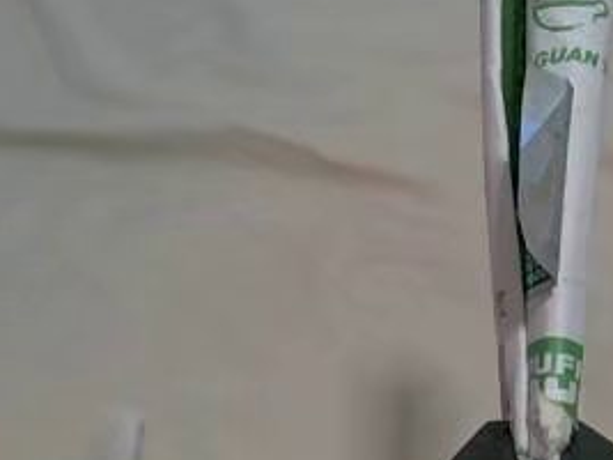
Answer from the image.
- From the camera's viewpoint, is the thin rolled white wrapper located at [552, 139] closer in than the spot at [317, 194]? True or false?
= True
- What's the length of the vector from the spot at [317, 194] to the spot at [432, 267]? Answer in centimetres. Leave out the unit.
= 8.3
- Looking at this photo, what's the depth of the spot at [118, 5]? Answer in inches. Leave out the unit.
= 26.7
